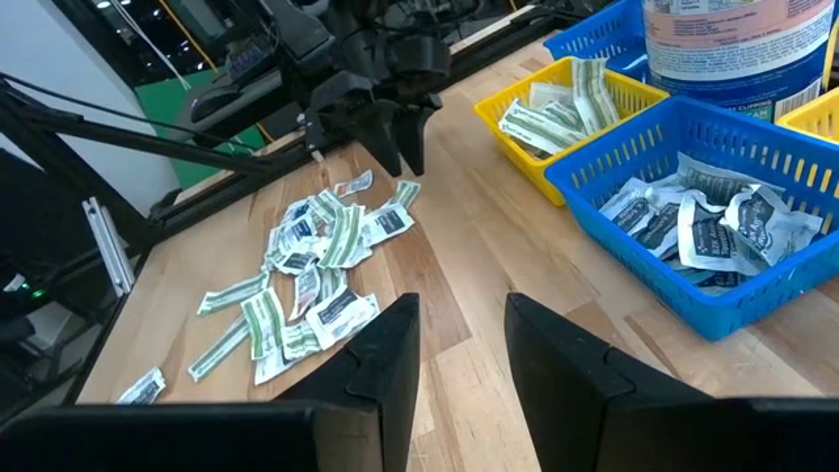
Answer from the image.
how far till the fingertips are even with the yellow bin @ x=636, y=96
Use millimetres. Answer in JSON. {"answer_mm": 262}
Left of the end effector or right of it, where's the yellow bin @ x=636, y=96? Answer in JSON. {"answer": "right"}
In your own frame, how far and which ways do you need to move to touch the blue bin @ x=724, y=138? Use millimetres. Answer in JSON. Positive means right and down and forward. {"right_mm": 181, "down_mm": -19, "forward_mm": 180}
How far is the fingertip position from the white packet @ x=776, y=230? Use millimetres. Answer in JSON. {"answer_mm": 217}
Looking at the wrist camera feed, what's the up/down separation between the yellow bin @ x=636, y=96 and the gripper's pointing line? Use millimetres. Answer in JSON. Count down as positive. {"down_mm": -42}
